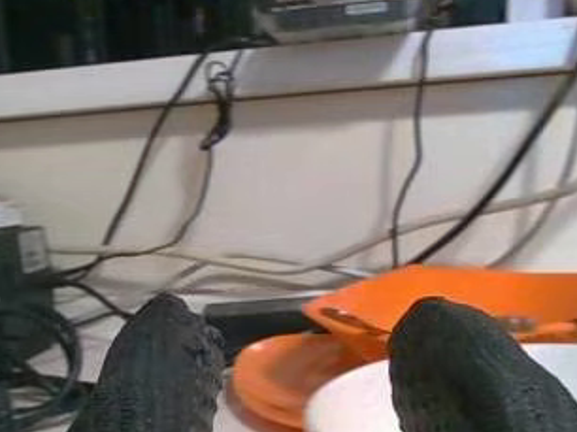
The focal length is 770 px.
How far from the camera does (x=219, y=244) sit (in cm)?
68.4

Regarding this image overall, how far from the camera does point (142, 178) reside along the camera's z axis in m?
0.695

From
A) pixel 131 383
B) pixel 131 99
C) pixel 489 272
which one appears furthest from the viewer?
pixel 131 99

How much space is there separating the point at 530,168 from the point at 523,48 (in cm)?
9.7

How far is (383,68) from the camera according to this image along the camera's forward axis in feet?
2.030

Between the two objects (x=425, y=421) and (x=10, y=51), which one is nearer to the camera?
(x=425, y=421)

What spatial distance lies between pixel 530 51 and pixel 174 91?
11.23 inches

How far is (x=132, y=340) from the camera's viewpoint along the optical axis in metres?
0.086

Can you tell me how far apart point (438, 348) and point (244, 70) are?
573 mm

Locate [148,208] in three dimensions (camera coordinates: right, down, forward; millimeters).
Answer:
(-130, -4, 695)

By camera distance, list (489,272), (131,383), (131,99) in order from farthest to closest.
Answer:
(131,99) > (489,272) > (131,383)

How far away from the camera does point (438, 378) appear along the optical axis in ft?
0.272

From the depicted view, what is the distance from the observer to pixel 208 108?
67.6 centimetres

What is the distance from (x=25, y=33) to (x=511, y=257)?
0.513m

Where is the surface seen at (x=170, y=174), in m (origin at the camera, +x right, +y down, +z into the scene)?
(-0.107, -0.035, 0.688)

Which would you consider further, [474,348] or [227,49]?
[227,49]

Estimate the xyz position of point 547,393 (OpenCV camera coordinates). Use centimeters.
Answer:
(2.5, 1.7, 7.3)

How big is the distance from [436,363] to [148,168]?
628 millimetres

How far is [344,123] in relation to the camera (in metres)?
0.653

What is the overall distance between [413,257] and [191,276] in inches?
7.86

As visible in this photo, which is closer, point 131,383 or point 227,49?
point 131,383

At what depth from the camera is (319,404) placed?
10.08 inches

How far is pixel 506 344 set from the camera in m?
0.082
